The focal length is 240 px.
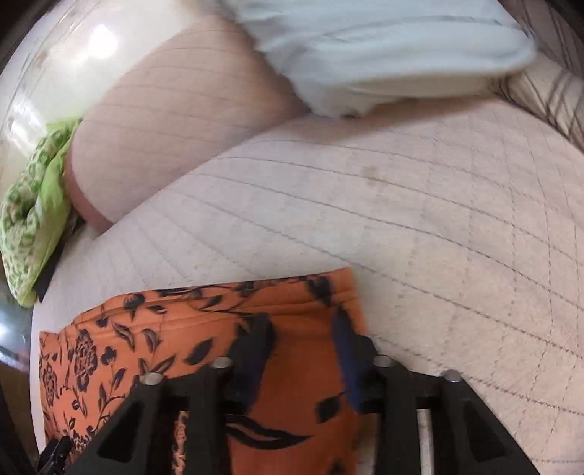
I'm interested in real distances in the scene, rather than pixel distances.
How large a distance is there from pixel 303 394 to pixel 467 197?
16.2cm

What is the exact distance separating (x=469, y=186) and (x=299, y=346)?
158 millimetres

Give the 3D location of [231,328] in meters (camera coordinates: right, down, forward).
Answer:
(-0.036, 0.054, 0.130)

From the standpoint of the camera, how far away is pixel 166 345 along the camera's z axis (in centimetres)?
13.8

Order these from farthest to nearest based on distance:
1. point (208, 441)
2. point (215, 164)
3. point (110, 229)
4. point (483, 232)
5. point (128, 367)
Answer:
point (110, 229)
point (215, 164)
point (128, 367)
point (483, 232)
point (208, 441)

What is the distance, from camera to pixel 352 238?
14.7cm

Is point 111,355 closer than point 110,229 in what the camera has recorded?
Yes

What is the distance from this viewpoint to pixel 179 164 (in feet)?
1.059

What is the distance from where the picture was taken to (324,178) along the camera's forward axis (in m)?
0.187

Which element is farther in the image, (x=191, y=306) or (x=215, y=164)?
(x=215, y=164)

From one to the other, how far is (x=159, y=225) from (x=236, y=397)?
0.799 feet

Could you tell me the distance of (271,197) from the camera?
0.197 m

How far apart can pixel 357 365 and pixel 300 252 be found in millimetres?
91

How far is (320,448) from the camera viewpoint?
80mm

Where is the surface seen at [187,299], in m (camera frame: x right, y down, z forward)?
(-0.076, 0.043, 0.154)

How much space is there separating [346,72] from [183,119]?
246 millimetres

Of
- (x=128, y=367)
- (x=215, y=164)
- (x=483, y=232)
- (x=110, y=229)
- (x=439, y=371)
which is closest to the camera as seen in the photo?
(x=439, y=371)

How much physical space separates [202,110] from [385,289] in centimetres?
31.0

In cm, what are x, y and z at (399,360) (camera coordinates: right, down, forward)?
(5.5, 6.2, 9.9)

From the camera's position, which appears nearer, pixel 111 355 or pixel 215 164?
pixel 111 355

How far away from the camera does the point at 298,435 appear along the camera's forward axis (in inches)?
3.40

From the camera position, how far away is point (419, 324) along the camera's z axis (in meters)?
0.104

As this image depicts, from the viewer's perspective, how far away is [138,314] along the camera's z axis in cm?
15.9
